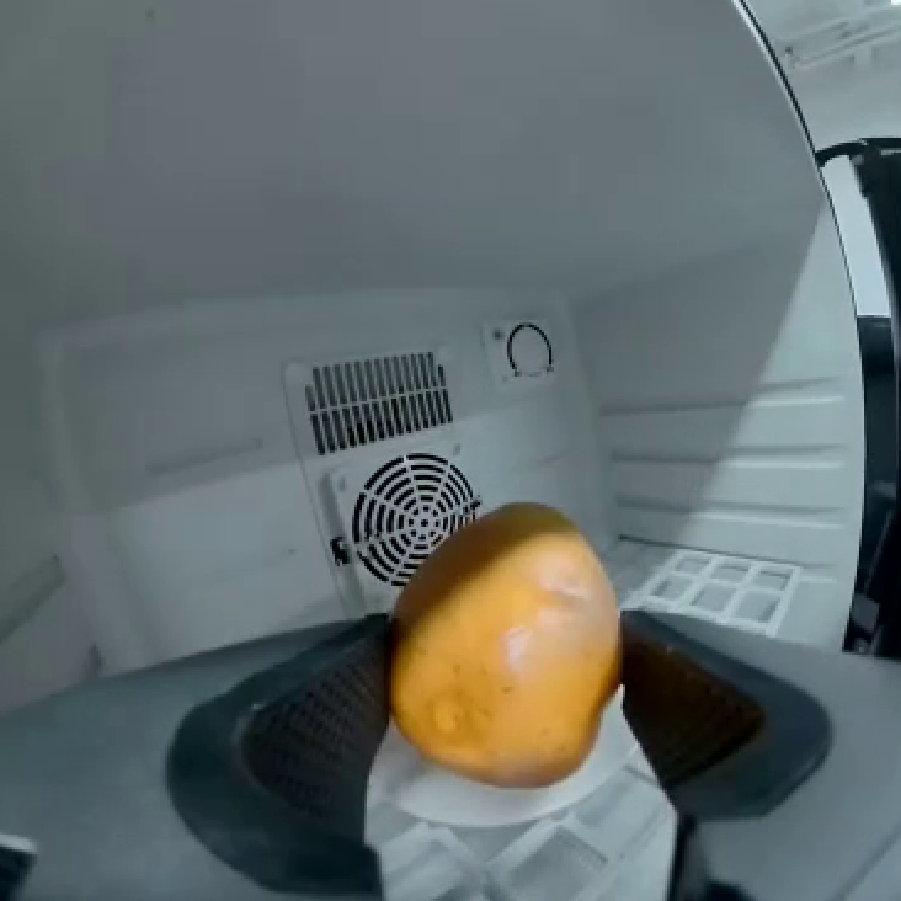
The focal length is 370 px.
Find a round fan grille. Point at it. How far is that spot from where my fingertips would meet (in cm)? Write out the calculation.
Where the fingertips would meet: at (528, 602), depth ≈ 11.0 cm
Round fan grille: at (414, 498), depth ≈ 21.0 cm
Ahead = object depth - fingertip depth = 21.0 - 11.0 = 10.0 cm
Right of the fingertips ≈ -5.9 cm
Down from the fingertips ≈ -1.5 cm
Straight-line distance = √(ahead² + right² + down²) = √(10.0² + (-5.9)² + (-1.5)²) = 11.7 cm
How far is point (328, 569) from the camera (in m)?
0.183
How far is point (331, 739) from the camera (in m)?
0.060
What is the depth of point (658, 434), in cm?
27.2
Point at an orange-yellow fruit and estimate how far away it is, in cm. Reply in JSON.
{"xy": [508, 621], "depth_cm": 7.6}
